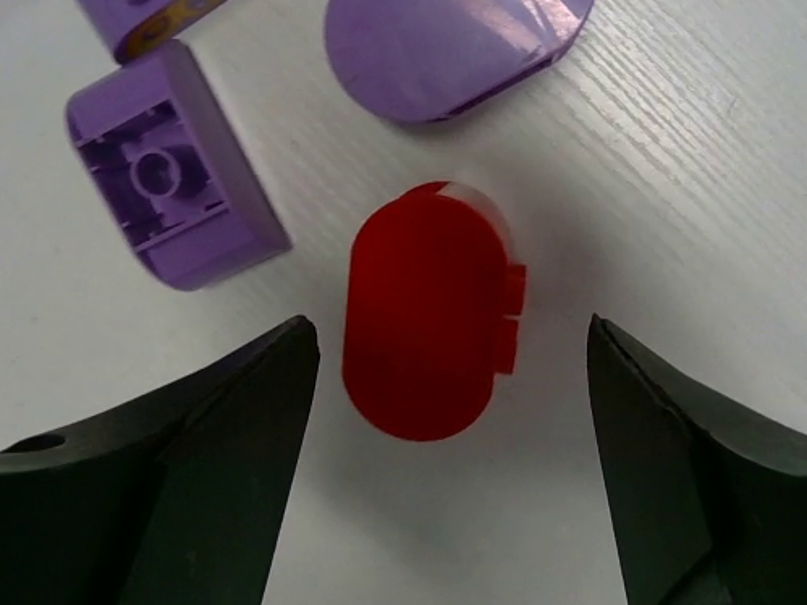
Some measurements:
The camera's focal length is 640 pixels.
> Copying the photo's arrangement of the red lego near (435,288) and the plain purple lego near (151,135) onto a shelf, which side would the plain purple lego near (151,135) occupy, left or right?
Left
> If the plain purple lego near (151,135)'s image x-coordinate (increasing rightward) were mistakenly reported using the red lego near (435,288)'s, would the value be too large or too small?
Too large
